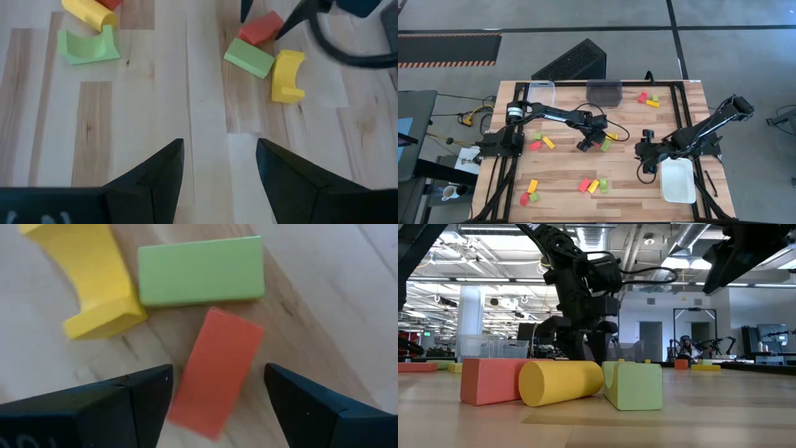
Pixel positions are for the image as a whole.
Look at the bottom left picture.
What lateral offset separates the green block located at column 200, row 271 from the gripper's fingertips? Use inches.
Left: 0.4 inches
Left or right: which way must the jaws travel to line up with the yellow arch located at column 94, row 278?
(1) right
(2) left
(2)
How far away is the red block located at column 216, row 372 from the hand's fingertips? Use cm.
1.5 centimetres
